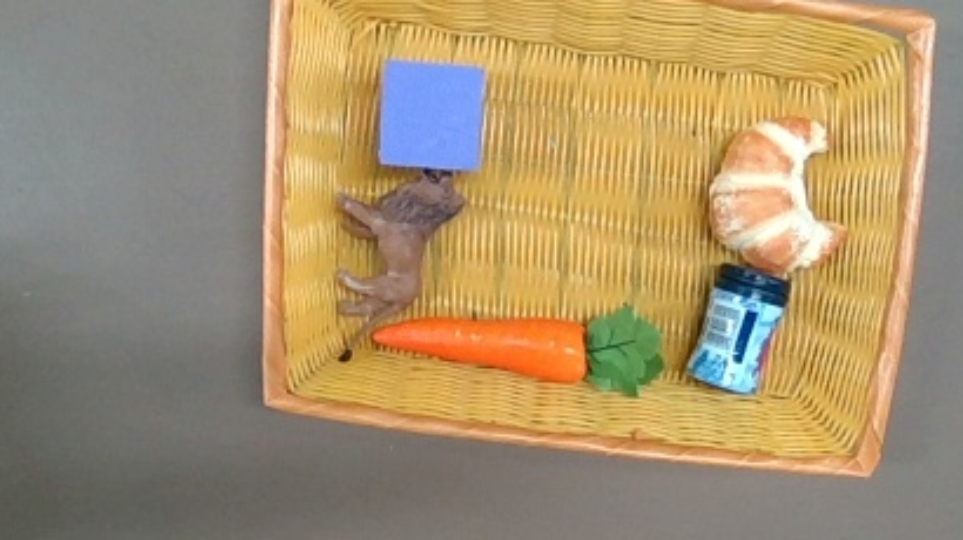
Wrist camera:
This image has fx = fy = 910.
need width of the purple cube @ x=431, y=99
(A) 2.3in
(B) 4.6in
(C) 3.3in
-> A
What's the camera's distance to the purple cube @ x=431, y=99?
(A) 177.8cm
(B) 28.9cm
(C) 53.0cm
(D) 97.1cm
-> C
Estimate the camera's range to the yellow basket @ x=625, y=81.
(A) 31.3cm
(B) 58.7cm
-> B
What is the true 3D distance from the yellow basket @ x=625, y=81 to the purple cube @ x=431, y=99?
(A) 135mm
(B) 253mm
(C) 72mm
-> A
